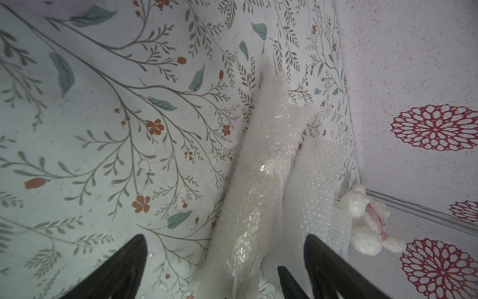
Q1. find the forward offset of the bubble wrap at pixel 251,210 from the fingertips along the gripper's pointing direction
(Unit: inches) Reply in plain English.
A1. That'd be 3 inches.

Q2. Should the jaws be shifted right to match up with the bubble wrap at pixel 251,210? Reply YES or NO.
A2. YES.

